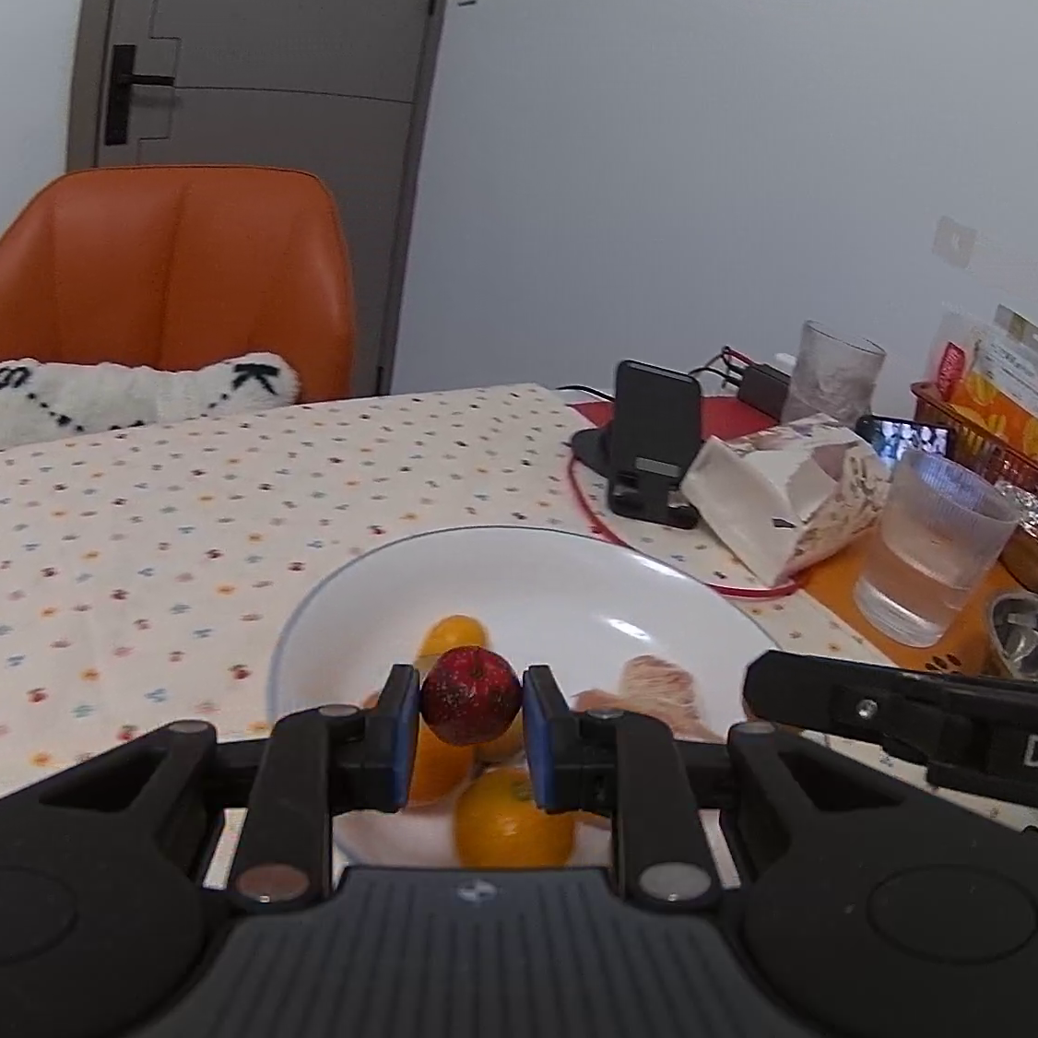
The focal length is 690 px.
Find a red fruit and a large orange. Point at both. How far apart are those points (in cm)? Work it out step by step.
Red fruit: at (473, 691), depth: about 14.0 cm
Large orange: at (499, 829), depth: about 18.6 cm
Offset across the image: about 5.5 cm
Depth offset = 18.6 - 14.0 = 4.6 cm
Distance = sqrt(offset across the image^2 + depth offset^2) = sqrt(5.5^2 + 4.6^2) = 7.2 cm
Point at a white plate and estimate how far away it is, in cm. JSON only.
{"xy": [575, 604], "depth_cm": 31.0}
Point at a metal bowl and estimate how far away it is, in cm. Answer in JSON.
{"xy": [1036, 642], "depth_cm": 32.5}
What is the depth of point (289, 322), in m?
0.67
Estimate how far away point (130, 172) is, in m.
0.67
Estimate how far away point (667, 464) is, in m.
0.44
